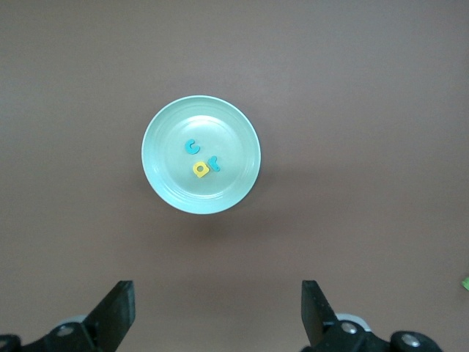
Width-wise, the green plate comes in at 194 mm.
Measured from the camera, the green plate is 480 mm away.
